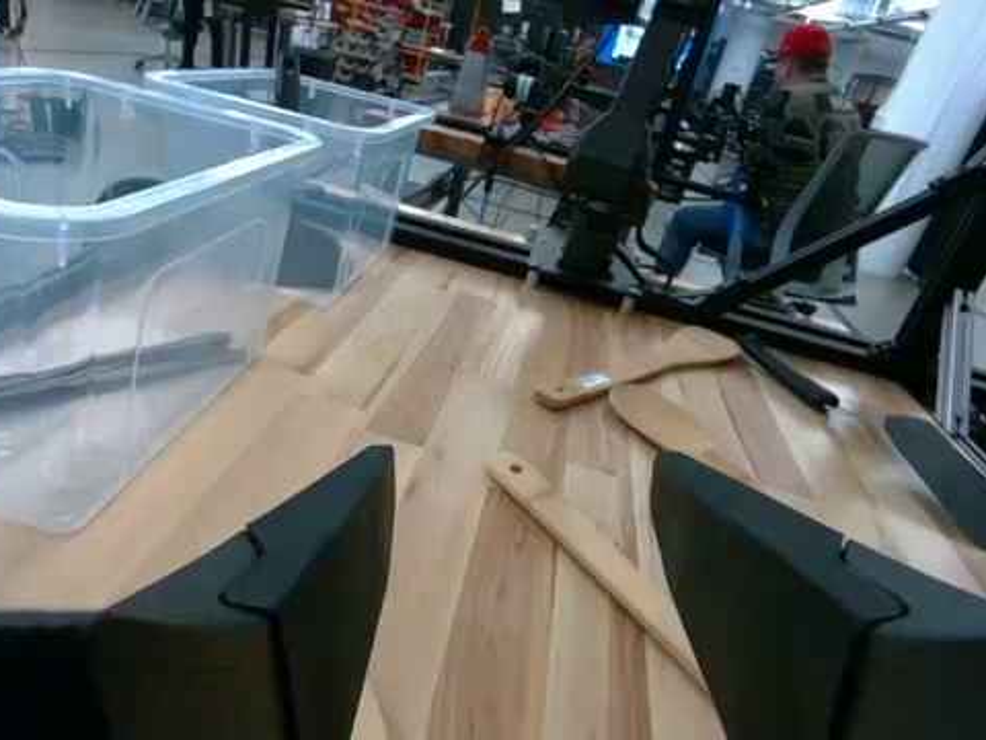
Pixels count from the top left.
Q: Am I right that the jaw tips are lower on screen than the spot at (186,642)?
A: no
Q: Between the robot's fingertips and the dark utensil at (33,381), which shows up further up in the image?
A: the dark utensil at (33,381)
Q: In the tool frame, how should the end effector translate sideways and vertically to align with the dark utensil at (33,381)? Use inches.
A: left by 7.2 inches, down by 1.4 inches
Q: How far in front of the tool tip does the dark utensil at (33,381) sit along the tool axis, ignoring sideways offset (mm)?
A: 149 millimeters
